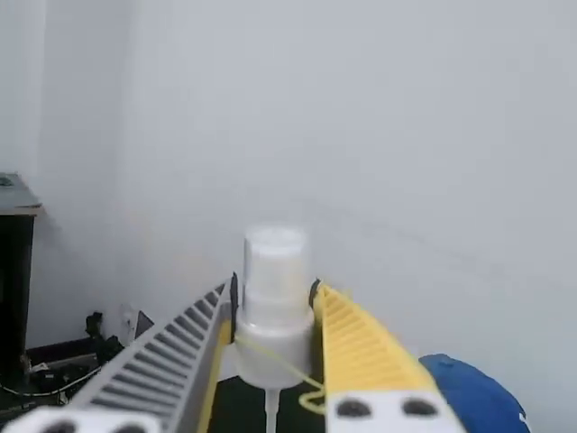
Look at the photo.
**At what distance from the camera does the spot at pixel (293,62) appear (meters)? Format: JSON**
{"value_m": 0.835}

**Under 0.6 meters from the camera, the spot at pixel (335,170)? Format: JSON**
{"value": false}

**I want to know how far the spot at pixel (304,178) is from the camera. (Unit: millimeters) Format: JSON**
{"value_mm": 836}

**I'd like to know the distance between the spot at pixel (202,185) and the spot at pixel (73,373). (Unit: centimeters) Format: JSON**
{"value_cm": 109.6}

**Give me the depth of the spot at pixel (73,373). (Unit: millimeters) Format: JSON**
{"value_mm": 1648}

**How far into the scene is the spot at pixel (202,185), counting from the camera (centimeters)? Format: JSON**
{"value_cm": 109.3}

